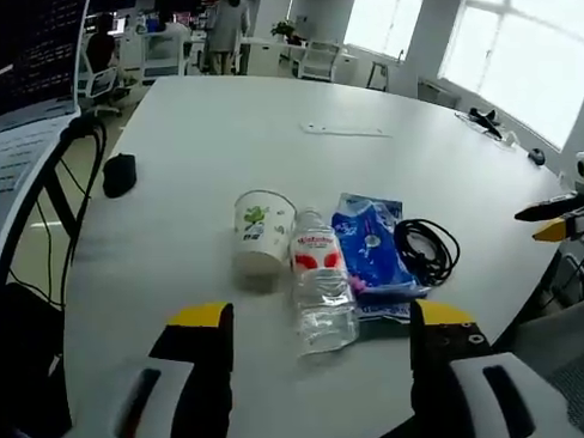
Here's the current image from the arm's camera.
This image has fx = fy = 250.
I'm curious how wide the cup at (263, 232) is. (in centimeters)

6.0 cm

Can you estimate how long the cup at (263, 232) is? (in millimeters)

94 mm

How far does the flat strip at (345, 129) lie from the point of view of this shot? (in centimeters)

67.4 cm

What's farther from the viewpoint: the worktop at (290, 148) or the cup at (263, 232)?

The worktop

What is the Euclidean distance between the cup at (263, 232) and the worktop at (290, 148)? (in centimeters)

30.3 cm

